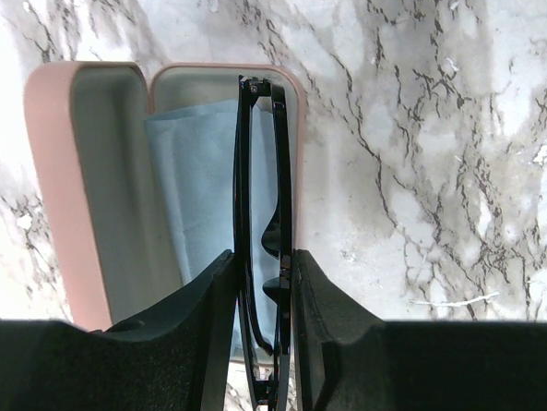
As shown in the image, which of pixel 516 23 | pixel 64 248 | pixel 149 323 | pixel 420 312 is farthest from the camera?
pixel 420 312

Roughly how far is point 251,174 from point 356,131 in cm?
5.9

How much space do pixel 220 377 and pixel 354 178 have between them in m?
0.108

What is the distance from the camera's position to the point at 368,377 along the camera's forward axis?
0.039m

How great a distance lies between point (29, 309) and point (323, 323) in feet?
0.860

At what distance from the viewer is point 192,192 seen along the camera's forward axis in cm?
17.4

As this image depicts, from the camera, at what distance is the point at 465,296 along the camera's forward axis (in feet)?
0.597

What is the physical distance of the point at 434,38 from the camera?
0.145 metres

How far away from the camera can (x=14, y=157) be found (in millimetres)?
210

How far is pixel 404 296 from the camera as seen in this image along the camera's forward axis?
190 mm

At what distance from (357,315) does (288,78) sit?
0.381ft

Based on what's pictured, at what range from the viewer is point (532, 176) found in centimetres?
15.5

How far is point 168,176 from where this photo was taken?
0.175 m

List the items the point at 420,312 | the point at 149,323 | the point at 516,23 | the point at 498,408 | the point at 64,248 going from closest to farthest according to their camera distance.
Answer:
1. the point at 498,408
2. the point at 149,323
3. the point at 64,248
4. the point at 516,23
5. the point at 420,312

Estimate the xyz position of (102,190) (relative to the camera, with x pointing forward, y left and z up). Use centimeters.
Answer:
(12.1, 5.7, 0.5)

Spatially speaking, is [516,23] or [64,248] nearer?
[64,248]

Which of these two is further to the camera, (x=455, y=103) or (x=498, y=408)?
(x=455, y=103)

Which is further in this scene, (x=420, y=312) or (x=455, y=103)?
(x=420, y=312)

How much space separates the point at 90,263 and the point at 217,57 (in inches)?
4.11

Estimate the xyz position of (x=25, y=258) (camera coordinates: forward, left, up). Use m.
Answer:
(0.237, 0.162, -0.034)

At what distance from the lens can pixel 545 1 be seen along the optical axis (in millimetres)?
133

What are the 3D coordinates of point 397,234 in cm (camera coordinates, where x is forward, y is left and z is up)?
(17.8, -6.2, -1.4)

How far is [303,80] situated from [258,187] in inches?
2.16
